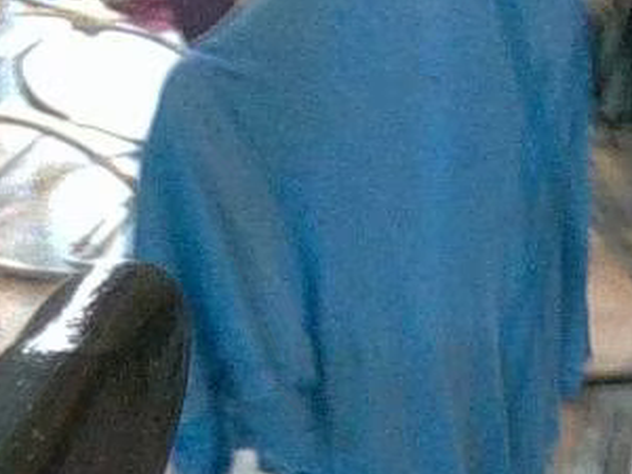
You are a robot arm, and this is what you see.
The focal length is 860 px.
For the point at x=531, y=445 and the point at x=319, y=156, whose distance to the camera is larger? the point at x=531, y=445
Along the viewing direction, how far away is the shirt seen at x=380, y=234? Roughly is fine. Say it as you would aloud. forty-three centimetres
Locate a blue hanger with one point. not in frame
